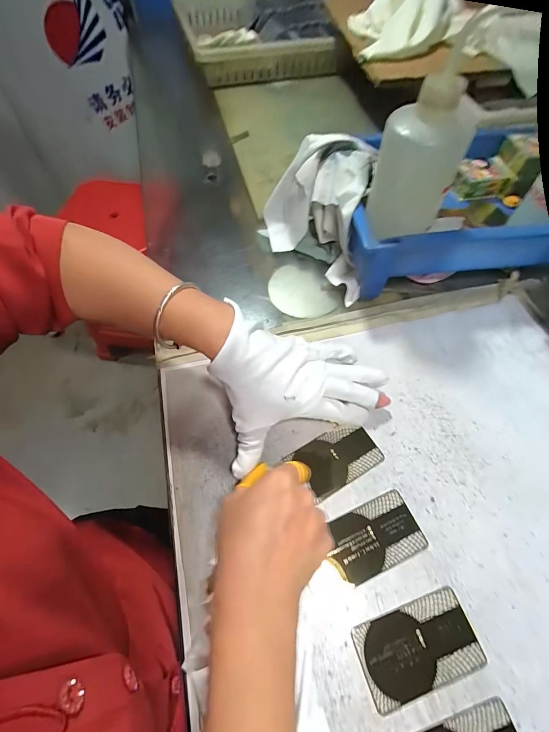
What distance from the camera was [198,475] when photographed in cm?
29.4

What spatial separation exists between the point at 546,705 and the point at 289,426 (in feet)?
0.853

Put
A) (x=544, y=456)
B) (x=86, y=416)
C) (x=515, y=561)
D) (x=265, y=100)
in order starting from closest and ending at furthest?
(x=515, y=561) → (x=544, y=456) → (x=265, y=100) → (x=86, y=416)

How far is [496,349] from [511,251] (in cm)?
10.8

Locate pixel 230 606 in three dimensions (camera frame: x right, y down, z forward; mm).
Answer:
(-25, 136, 188)

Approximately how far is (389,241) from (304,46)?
0.623m

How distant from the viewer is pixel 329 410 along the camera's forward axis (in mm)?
298

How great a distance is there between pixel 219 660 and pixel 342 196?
0.395 m

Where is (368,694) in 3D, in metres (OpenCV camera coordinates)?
(0.064, 0.223, 0.226)

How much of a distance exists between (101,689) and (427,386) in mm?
332

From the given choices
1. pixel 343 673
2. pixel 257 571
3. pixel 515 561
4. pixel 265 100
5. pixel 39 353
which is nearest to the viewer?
pixel 257 571

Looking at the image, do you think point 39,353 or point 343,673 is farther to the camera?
point 39,353

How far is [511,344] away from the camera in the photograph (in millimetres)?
370

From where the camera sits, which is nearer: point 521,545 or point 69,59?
point 521,545

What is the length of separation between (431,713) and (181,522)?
0.217m

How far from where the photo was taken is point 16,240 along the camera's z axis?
238mm

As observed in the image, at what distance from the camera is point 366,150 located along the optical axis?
376 millimetres

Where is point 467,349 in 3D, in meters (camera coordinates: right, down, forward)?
(0.212, -0.019, 0.365)

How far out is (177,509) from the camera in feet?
0.927

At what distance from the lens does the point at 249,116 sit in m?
0.772

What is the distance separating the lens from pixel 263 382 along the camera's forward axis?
26.9 cm

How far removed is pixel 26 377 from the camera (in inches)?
48.54

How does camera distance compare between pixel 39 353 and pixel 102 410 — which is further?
pixel 39 353
